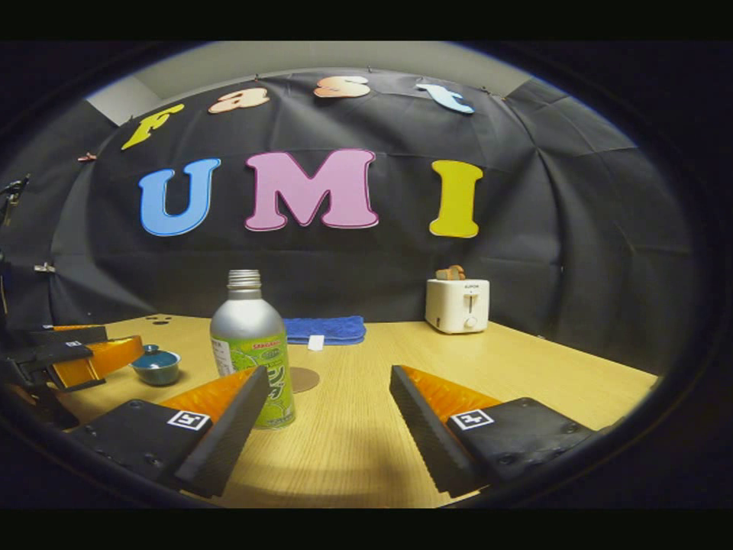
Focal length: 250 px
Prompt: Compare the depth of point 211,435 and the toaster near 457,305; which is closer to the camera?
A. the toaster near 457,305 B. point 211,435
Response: B

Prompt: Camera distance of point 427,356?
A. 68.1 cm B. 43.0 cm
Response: B

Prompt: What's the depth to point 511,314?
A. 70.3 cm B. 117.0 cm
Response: A

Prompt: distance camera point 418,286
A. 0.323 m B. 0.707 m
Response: B

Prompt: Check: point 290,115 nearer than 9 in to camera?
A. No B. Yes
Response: A

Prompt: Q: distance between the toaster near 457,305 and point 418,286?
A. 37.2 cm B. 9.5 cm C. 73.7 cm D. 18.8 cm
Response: D

